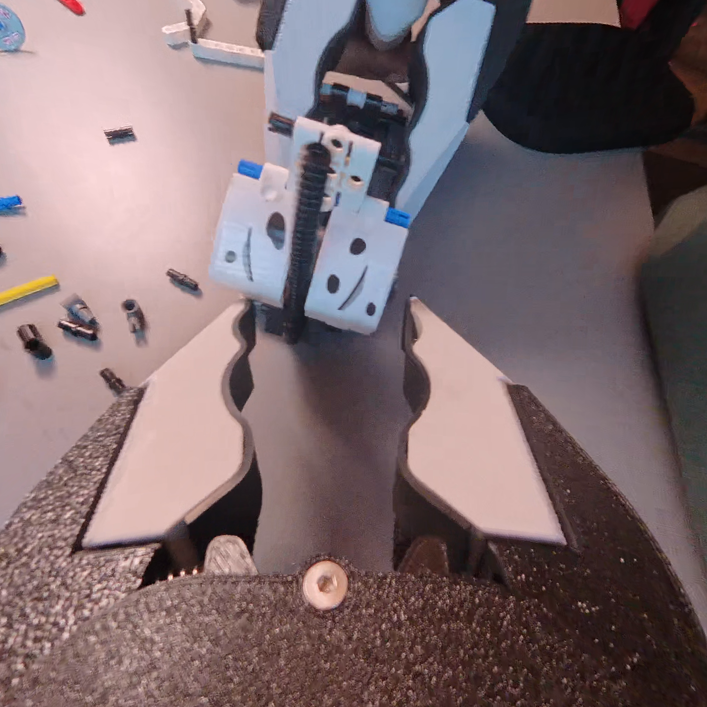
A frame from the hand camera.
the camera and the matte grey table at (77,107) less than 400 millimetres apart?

yes

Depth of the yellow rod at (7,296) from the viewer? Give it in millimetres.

167 millimetres

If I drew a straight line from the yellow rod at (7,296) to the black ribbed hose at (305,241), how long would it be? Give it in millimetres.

158 millimetres

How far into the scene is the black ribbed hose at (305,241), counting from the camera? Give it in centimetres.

10.3 centimetres

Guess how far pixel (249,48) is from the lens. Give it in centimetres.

25.3 centimetres

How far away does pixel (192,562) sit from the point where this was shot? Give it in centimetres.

6.5 centimetres

